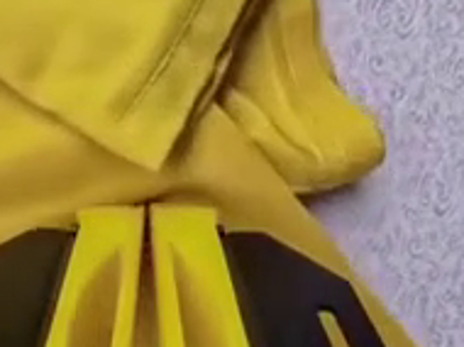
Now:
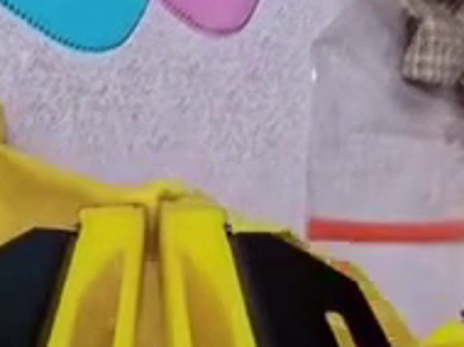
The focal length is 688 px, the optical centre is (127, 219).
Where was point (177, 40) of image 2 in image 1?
out of view
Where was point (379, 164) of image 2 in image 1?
out of view
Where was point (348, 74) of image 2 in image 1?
out of view
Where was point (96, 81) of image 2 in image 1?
out of view
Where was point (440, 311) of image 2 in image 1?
out of view
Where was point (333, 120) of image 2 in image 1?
out of view
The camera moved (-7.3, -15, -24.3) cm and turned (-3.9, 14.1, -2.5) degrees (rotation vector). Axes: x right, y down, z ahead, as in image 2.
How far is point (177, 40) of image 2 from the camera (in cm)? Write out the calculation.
In image 1: out of view, so can't triangulate
Depth by eye ≈ 46.5 cm
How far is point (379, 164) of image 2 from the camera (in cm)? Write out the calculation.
In image 1: out of view, so can't triangulate
Depth by eye ≈ 58.3 cm
